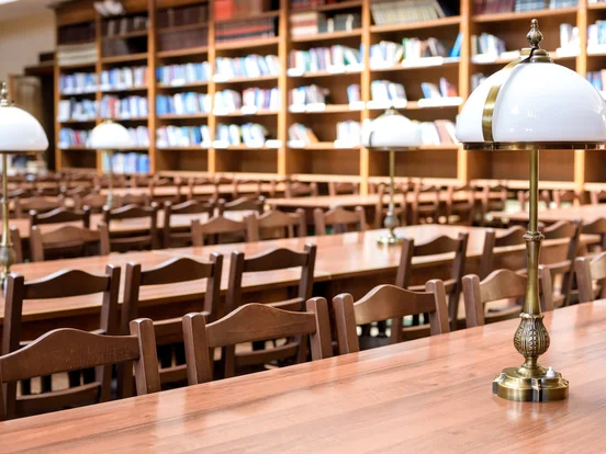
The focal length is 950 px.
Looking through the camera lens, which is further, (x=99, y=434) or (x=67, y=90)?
(x=67, y=90)

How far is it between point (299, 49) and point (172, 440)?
31.0 feet

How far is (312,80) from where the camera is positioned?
35.0 feet

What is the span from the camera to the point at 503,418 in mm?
1581

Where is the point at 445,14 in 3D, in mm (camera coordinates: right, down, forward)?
(1354, -2024, 9099)

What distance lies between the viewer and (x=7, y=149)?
3.17 meters

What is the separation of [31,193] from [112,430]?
5924mm

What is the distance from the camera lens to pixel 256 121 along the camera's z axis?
37.7ft

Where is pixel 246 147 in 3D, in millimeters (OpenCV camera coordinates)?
(-650, -915, 10963)

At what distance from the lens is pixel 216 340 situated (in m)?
2.01

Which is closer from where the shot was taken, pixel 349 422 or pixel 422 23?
pixel 349 422

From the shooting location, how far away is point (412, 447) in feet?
4.67

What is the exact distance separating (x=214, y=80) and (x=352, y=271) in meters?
7.95

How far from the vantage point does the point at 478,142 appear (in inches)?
65.4

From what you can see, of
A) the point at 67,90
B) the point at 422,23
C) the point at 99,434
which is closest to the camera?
the point at 99,434

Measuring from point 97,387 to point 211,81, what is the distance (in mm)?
8887

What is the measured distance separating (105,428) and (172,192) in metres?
6.91

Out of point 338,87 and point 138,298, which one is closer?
point 138,298

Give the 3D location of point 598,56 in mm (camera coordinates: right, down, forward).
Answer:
(2508, -1447, 8109)

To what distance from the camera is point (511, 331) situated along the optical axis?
231 cm

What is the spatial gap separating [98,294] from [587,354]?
1.61m

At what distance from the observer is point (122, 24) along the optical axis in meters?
12.4

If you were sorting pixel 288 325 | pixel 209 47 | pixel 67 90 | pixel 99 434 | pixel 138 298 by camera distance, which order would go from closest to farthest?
pixel 99 434 < pixel 288 325 < pixel 138 298 < pixel 209 47 < pixel 67 90
